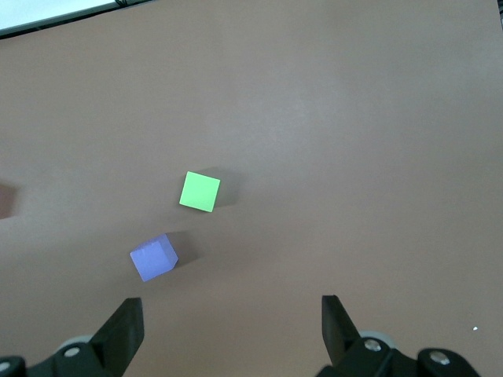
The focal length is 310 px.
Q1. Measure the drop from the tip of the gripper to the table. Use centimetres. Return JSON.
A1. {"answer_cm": 45}

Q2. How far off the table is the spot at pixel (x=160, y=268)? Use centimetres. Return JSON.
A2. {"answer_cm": 6}

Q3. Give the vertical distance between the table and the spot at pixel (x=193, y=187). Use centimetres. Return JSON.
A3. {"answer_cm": 6}

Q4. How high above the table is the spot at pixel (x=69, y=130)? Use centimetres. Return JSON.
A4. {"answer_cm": 0}

